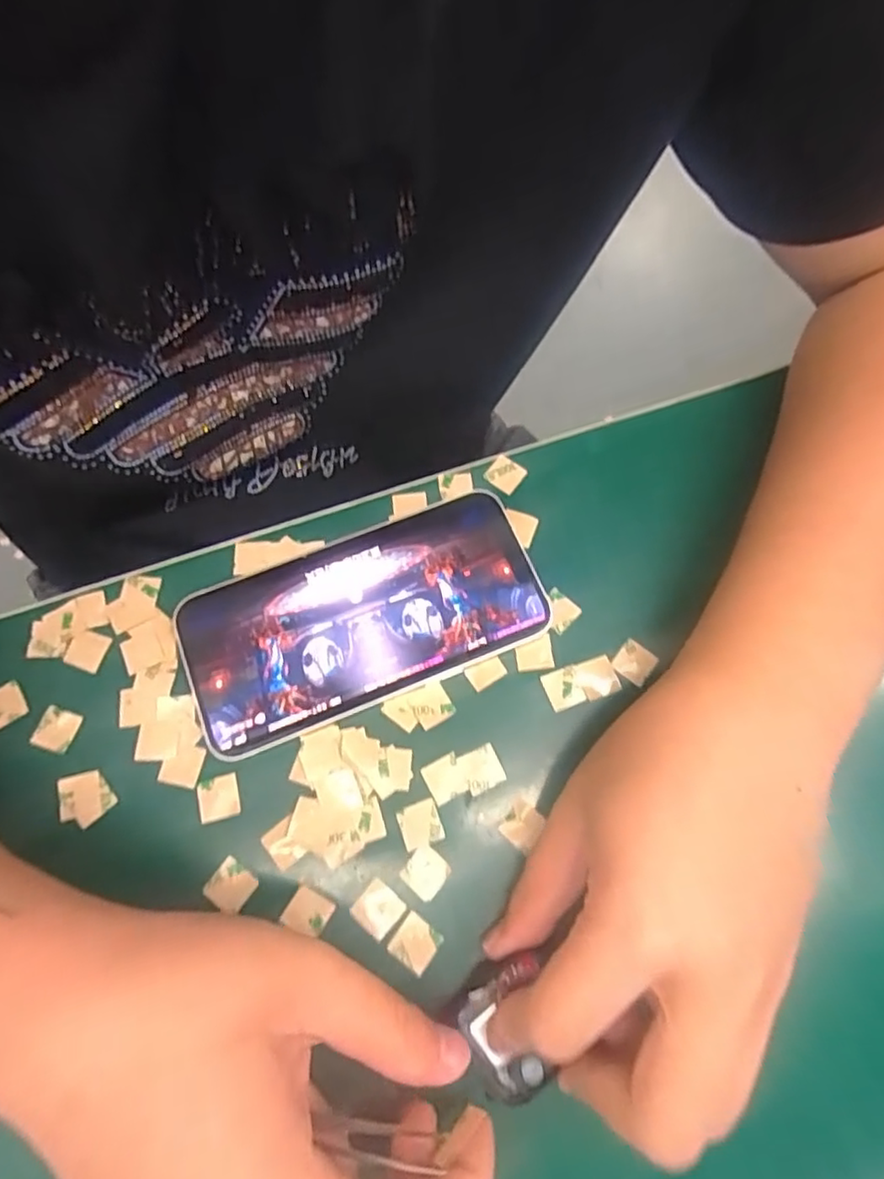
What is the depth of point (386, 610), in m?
0.259
